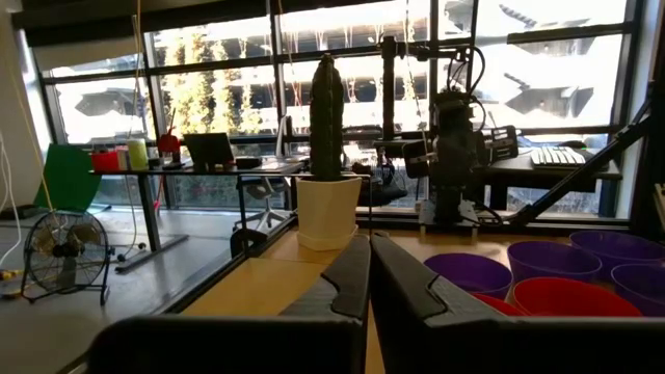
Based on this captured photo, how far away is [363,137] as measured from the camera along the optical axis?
3282 mm

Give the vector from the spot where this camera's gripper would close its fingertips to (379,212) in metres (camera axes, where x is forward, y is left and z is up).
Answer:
(0.730, -0.100, -0.036)

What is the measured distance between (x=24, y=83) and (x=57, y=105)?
14.13 inches

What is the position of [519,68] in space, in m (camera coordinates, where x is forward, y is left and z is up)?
(2.803, -1.540, 1.027)

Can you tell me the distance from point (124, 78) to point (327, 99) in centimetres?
385.1

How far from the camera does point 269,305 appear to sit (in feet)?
1.362

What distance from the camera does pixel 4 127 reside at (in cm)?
331.7

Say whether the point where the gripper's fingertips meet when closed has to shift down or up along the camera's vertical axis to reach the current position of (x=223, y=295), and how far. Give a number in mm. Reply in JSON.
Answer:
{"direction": "down", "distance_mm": 121}

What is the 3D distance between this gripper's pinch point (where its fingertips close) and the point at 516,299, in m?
0.377

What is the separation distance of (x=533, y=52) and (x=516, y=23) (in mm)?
275

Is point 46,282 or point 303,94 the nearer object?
point 46,282

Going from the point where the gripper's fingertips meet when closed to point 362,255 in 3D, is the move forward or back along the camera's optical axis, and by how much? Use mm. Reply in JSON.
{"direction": "back", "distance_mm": 24}

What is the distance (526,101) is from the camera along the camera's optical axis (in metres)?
2.832

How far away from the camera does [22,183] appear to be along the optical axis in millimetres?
3439

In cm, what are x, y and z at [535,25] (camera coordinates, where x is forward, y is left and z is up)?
(269.1, -161.6, 133.3)

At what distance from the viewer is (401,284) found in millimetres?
70

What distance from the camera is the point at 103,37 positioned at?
3.465m

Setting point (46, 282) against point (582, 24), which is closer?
point (46, 282)

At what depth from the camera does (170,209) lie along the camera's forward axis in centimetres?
386.5

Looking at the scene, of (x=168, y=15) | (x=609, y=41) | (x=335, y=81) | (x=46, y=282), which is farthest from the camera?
(x=168, y=15)

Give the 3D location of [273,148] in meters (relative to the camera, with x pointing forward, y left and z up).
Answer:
(3.446, 0.633, 0.432)

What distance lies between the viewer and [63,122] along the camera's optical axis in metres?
3.820

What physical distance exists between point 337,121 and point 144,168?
2029 mm

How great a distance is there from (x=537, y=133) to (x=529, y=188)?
218.1 cm

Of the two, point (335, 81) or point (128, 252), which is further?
point (128, 252)

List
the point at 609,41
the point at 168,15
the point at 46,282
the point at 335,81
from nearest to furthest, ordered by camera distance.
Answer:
the point at 335,81, the point at 46,282, the point at 609,41, the point at 168,15

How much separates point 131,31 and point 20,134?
1566 millimetres
